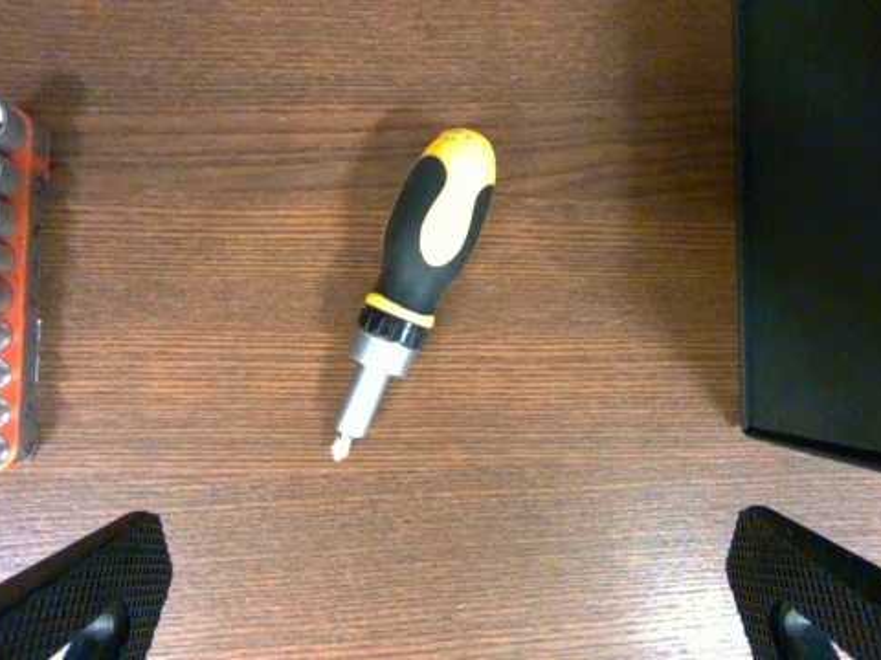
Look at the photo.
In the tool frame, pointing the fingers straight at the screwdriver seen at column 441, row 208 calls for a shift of 0.3 centimetres left and 2.4 centimetres up.
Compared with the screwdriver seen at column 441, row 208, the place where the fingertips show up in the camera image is lower.
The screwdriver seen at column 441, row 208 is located 12.0 centimetres from the end effector's fingertips.
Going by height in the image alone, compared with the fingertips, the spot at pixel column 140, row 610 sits lower.
